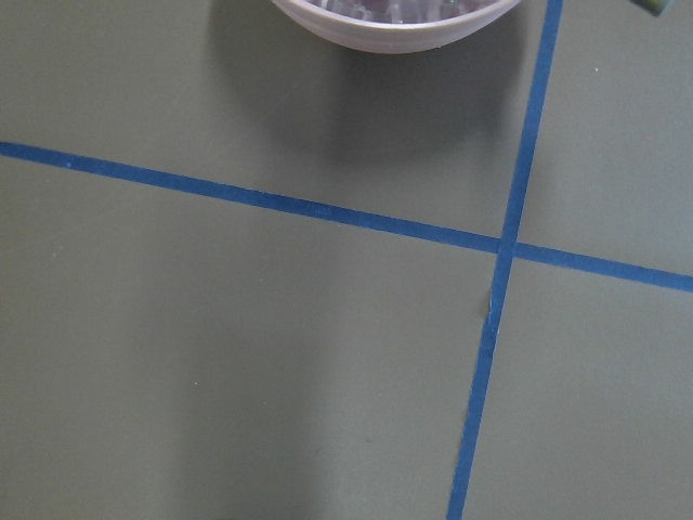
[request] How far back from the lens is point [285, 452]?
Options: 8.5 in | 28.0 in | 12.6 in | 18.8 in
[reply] 12.6 in
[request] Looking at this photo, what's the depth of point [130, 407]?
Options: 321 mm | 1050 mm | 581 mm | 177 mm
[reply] 321 mm
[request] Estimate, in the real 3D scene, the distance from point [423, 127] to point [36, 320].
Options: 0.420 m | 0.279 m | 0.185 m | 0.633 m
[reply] 0.279 m
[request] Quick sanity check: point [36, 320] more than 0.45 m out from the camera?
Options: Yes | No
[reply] No
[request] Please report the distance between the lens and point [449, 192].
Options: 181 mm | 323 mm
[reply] 323 mm
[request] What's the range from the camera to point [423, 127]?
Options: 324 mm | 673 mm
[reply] 324 mm
